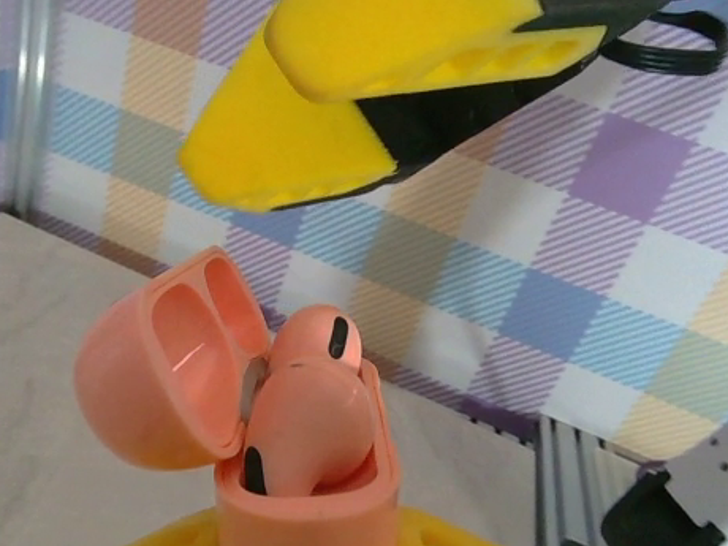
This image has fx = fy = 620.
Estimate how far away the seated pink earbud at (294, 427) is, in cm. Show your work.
True span ≈ 1.4 cm
Edges: (247, 427), (372, 427)
Span in pixels = 372 - 247 = 125 px
Depth = focal length × true span / span in pixels = 620 × 1.4 / 125 = 6.9 cm
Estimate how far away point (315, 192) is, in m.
0.170
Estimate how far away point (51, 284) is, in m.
0.680
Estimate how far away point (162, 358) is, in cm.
6.2
